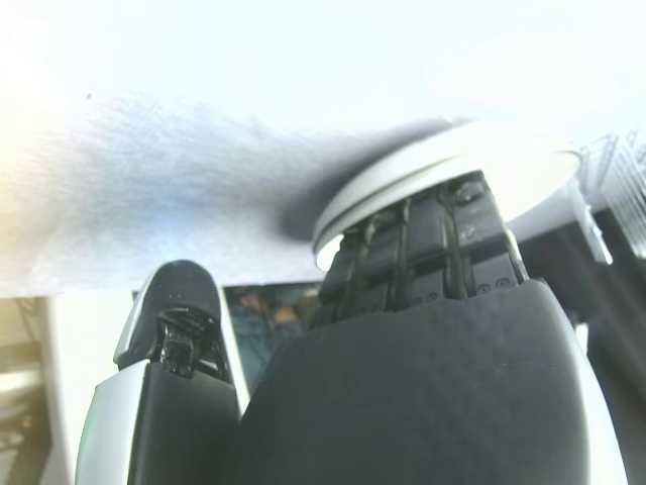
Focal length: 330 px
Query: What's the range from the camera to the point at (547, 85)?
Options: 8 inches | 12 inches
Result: 8 inches
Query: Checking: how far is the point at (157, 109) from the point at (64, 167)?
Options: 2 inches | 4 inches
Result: 2 inches
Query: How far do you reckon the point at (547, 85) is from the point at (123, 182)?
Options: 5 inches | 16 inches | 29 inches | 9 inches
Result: 9 inches
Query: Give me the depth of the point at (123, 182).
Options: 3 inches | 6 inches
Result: 6 inches
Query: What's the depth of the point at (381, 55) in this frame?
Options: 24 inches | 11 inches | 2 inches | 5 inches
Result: 5 inches
